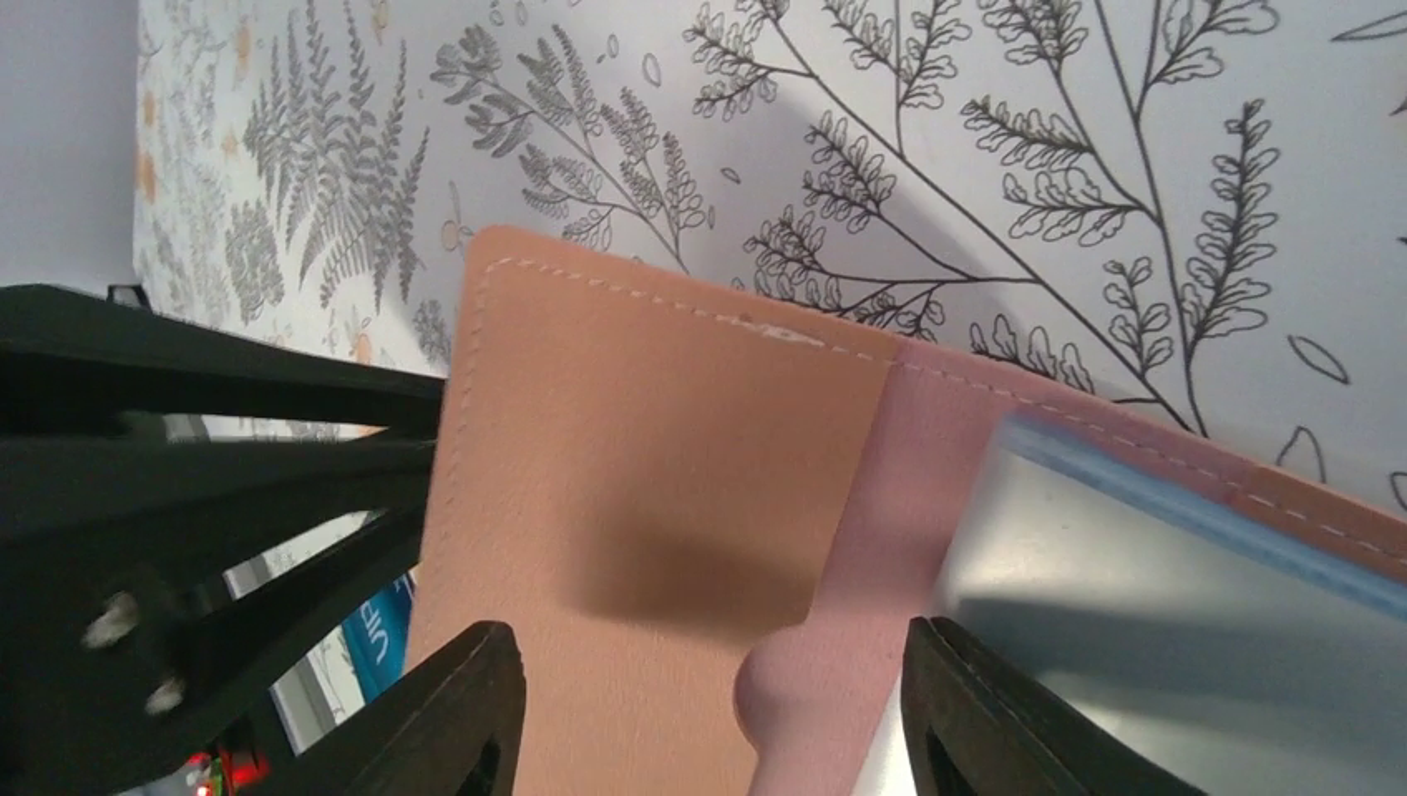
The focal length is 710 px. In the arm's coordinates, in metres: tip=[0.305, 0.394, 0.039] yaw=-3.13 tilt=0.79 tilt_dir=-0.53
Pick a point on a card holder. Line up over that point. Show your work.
Card holder: pixel (710, 451)
Going straight down, the gripper lands at: (780, 629)
Gap right in the picture ≈ -0.005 m
Gap up in the picture ≈ 0.027 m
Picture right, in the arm's axes = (cos(yaw), sin(yaw)) = (cos(-3.13), sin(-3.13)) = (-1.000, -0.012)
Picture up, in the arm's axes = (-sin(yaw), cos(yaw)) = (0.012, -1.000)
Move = gap right * picture right + gap up * picture up = -0.005 * (-1.000, -0.012) + 0.027 * (0.012, -1.000) = (0.005, -0.027) m
Goal = tip + move = (0.305, 0.394) + (0.005, -0.027) = (0.310, 0.367) m
Length of the move = sqrt(0.005^2 + (-0.027)^2) = 0.027 m
Lined up to begin with (within 0.02 m)? 0.027 >= 0.02, so no
